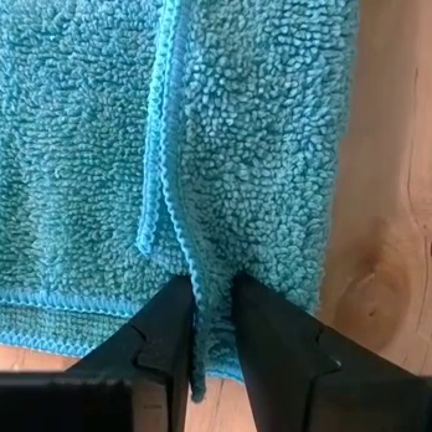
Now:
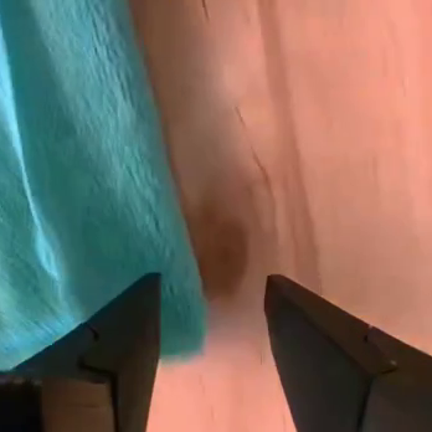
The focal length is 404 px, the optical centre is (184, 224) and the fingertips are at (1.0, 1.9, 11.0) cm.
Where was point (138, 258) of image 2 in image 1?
[262, 269]
